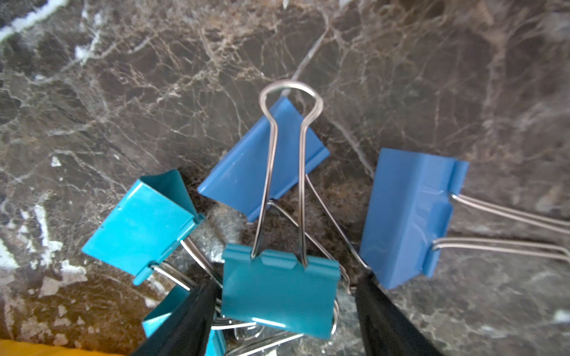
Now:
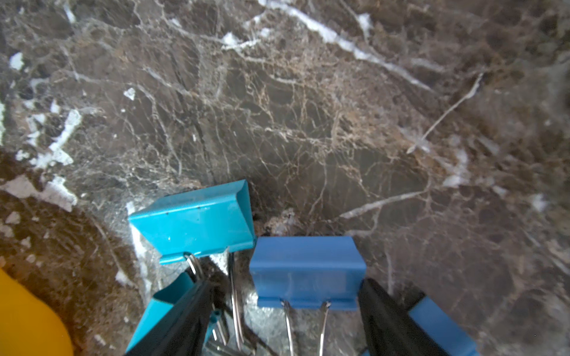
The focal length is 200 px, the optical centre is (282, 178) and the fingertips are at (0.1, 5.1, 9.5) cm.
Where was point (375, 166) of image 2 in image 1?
[265, 48]
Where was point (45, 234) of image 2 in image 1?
[86, 307]
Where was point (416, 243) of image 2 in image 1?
[354, 88]
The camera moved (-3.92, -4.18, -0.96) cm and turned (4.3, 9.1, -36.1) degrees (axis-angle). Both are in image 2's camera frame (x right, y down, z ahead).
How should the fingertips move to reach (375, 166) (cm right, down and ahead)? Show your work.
Same point in image 1: (265, 48)
Lens distortion: small
With the camera's turn undone = (265, 48) rotated by (-4.3, -9.1, 36.1) degrees = (308, 73)
Shift in y = 73 - 166 = -93 px
Pixels from centre = 73 - 178 = -105 px
Depth = (focal length × move down - pixels from centre × move ahead) / shift = (200 × (-4.18) - (-105) × (-0.96)) / (-93) = (-836 - 100.8) / (-93) = -936.8 / (-93) = 10.1 cm
Right of the camera = (x - centre x) × depth / focal length = (375 - 282) × 10.1 / 200 = 4.7 cm
Down from the camera = (y - centre y) × depth / focal length = (166 - 178) × 10.1 / 200 = -0.6 cm
From the fingertips = (right, down, depth) - fingertips = (4.7, -0.6, 10.1) - (0.1, 5.1, 9.5) = (4.6, -5.7, 0.6) cm
Would closing now pinch that exact spot? no
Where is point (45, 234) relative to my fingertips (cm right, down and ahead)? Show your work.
Same point in image 1: (86, 307)
Lens distortion: small
With the camera's turn undone = (86, 307) rotated by (-4.3, -9.1, 36.1) degrees = (-55, 168)
Shift in x = -55 - 45 = -100 px
Pixels from centre = -55 - 282 = -337 px
Depth = (focal length × move right - pixels from centre × move ahead) / shift = (200 × (-3.92) - (-337) × (-0.96)) / (-100) = (-784 - 323.52) / (-100) = -1107.52 / (-100) = 11.1 cm
Right of the camera ≈ -13.2 cm
Down from the camera ≈ 2.9 cm
From the fingertips = (right, down, depth) - fingertips = (-13.2, 2.9, 11.1) - (0.1, 5.1, 9.5) = (-13.3, -2.2, 1.6) cm
Would closing now pinch that exact spot? no
